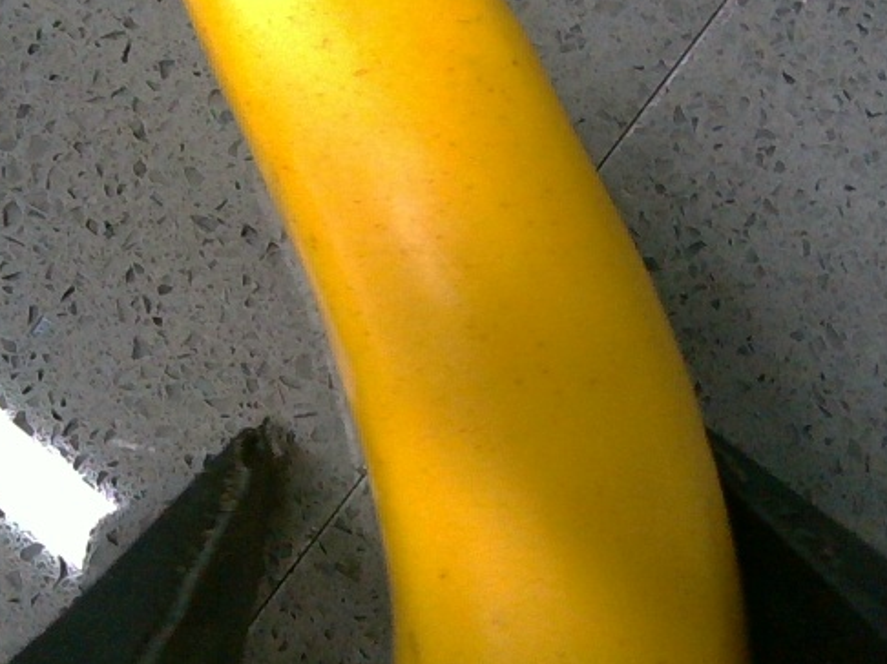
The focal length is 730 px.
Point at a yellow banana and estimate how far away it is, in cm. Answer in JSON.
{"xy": [553, 517], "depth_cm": 6.5}
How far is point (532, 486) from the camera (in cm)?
6.6
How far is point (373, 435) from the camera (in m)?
0.074
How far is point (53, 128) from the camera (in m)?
0.112
